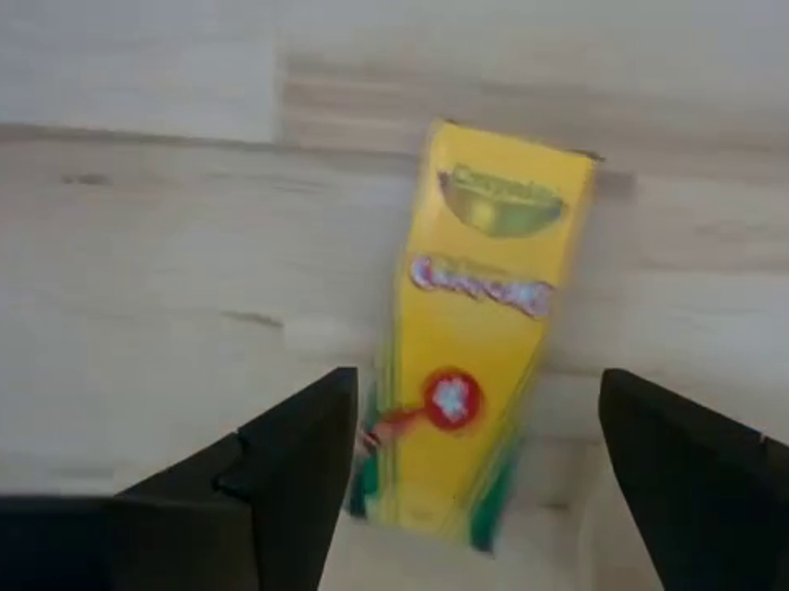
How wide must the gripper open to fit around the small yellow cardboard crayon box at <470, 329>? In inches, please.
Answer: 1.4 inches
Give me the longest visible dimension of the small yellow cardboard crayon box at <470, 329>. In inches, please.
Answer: 3.7 inches
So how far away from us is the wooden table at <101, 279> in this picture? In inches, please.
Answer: 5.4 inches
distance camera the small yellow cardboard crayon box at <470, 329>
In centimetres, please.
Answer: 12.1 centimetres
